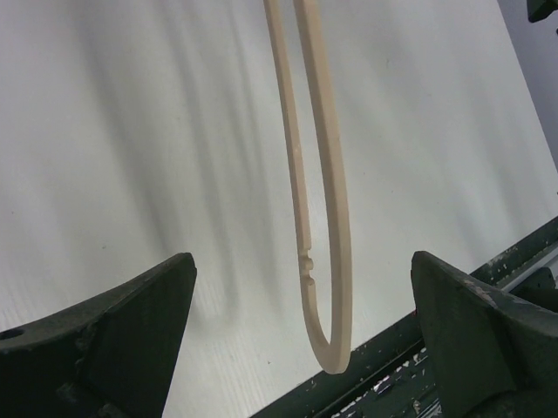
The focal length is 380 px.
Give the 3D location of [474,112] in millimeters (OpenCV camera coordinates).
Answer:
(309, -152, 572)

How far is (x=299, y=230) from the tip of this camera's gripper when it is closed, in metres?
0.221

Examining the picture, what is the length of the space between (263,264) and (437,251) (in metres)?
0.246

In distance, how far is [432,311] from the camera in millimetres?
119

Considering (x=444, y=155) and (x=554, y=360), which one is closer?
(x=554, y=360)

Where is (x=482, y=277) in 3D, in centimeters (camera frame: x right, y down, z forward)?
(28.7, 9.6, 51.0)

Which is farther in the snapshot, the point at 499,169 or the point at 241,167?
the point at 499,169

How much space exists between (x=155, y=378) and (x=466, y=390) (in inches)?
3.41

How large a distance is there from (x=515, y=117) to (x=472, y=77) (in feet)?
0.398

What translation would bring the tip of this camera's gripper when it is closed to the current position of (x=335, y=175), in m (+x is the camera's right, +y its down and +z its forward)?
(0.019, -0.036, 0.038)

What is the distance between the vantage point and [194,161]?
0.345 metres

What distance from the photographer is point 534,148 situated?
0.643 metres

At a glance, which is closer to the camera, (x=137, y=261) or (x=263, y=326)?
(x=137, y=261)

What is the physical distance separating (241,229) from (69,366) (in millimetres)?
280

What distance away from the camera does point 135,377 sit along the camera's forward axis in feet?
0.327

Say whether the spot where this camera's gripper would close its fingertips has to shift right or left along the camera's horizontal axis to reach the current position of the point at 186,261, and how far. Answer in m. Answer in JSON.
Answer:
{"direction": "left", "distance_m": 0.043}

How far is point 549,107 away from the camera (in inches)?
27.32

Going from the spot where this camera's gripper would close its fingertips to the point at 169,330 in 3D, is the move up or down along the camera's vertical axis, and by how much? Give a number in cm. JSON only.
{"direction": "down", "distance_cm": 2.0}

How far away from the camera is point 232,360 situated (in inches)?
12.83

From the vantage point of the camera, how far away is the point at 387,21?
51.4cm

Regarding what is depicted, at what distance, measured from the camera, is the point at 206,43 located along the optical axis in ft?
1.225

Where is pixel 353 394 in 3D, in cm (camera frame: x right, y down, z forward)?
(7.6, 18.8, 37.6)

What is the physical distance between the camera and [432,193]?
19.26 inches

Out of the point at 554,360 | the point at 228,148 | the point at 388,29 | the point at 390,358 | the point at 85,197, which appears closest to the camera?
the point at 554,360

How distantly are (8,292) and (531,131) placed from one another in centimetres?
77.2

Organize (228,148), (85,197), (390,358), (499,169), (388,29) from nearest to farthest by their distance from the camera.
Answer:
(85,197)
(228,148)
(390,358)
(388,29)
(499,169)

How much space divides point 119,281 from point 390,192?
31.0cm
